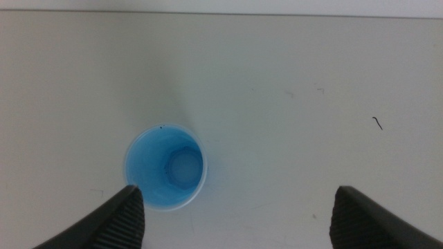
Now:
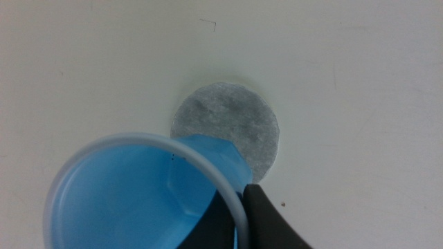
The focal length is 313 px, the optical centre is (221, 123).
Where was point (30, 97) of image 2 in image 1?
out of view
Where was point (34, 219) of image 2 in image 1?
out of view
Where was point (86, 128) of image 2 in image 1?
out of view
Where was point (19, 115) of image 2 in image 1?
out of view
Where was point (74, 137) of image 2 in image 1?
out of view
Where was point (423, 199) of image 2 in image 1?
out of view
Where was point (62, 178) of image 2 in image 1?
out of view
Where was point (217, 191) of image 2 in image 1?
on the gripper
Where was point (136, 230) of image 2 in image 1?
out of view
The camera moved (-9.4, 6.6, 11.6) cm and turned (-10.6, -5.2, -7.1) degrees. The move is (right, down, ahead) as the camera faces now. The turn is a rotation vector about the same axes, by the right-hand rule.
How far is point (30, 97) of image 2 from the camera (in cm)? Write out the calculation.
In image 1: out of view, so can't triangulate
Estimated depth: about 26.6 cm
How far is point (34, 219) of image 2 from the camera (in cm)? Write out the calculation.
In image 1: out of view, so can't triangulate
Estimated depth: about 27.5 cm
